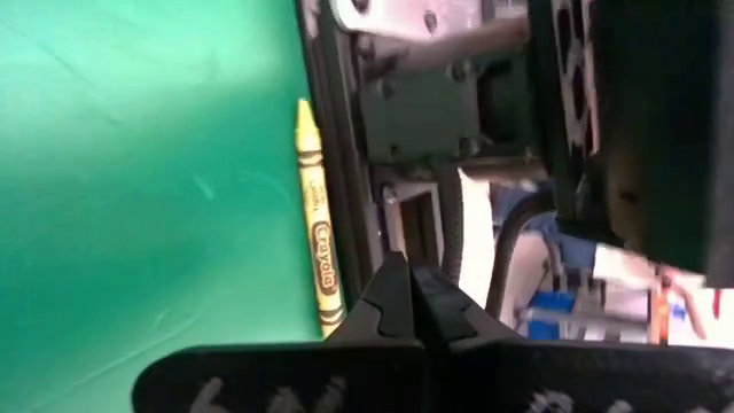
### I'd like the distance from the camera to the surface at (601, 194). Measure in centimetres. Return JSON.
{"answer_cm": 9.3}

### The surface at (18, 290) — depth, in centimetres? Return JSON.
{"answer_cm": 8.5}

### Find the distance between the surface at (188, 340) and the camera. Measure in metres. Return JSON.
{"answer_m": 0.115}

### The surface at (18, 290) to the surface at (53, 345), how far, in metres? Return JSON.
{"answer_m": 0.016}

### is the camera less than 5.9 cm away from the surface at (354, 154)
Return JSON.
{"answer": false}

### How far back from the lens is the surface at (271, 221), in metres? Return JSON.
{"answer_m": 0.138}

